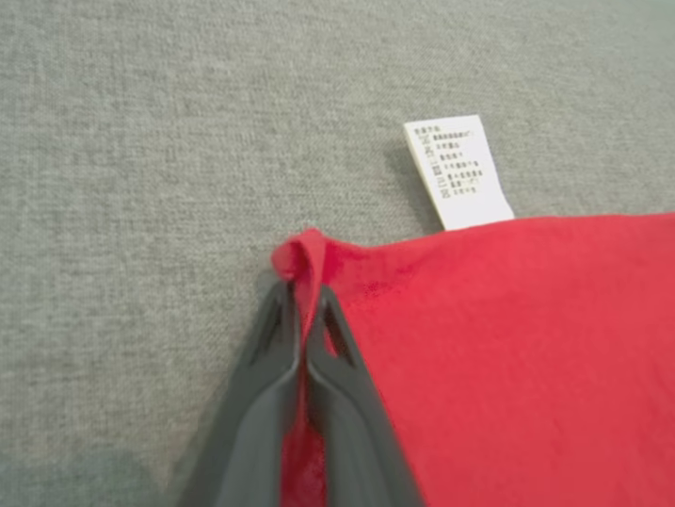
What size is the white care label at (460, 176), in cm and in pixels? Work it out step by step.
True size ≈ 3.1 cm
Opposite edges: (439, 118), (477, 224)
Size in the image = √((477 − 439)² + (224 − 118)²) = 113 px
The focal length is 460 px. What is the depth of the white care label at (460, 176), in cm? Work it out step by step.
Depth = focal length × true size ÷ size in the image = 460 × 3.1 ÷ 113 = 12.6 cm
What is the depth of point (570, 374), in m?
0.113
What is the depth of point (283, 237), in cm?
10.5
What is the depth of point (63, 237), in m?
0.090
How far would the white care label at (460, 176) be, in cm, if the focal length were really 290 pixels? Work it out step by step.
Depth = focal length × true size ÷ size in the image = 290 × 3.1 ÷ 113 = 8.0 cm
